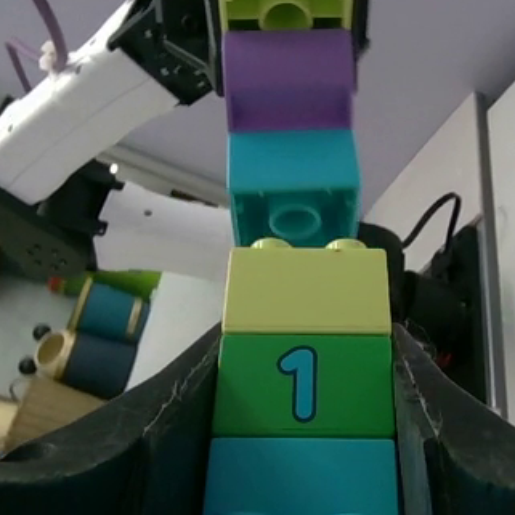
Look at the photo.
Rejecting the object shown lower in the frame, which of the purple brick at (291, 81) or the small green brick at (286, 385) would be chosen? the purple brick
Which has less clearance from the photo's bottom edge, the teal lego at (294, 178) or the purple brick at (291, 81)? the teal lego
